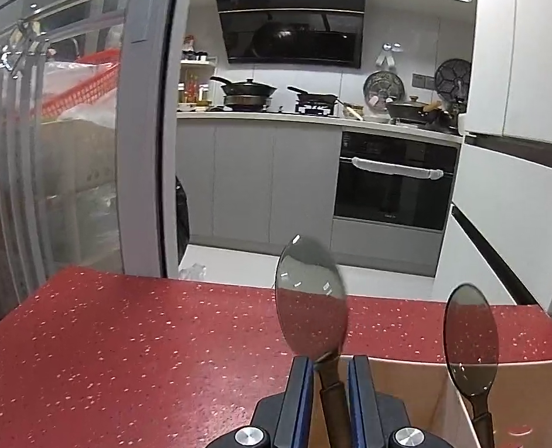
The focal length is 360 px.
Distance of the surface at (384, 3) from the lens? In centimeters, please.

186.2 cm

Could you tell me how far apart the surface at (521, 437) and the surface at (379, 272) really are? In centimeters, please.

178.7 cm

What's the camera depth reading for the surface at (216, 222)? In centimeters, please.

208.1 cm

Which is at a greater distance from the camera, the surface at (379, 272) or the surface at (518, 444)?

the surface at (379, 272)

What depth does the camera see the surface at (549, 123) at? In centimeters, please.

51.8 cm

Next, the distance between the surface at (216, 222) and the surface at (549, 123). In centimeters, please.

178.6 cm

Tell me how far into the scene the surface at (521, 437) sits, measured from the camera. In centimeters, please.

13.9 cm

